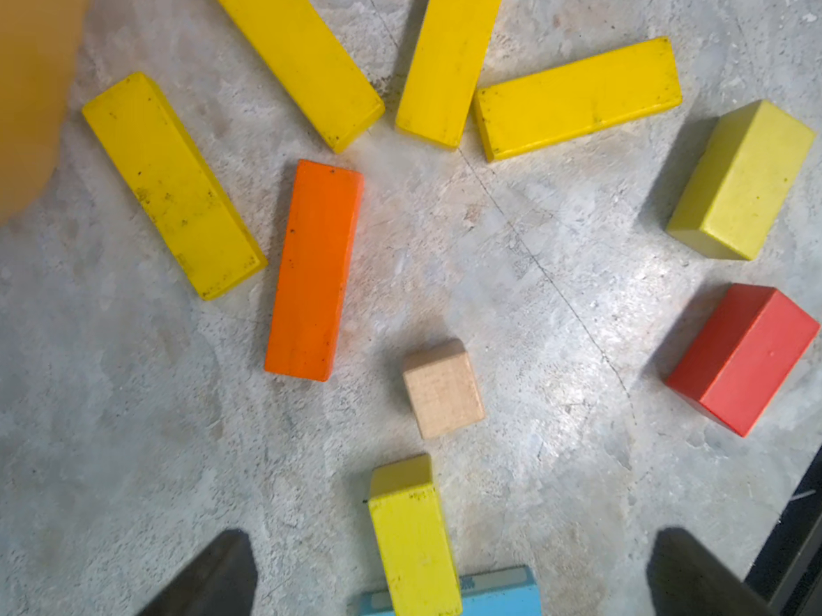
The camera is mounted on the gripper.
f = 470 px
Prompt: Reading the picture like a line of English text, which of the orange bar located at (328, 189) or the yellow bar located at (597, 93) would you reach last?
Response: The yellow bar

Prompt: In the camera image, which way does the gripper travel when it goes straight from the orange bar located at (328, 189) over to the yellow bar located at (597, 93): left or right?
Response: Right

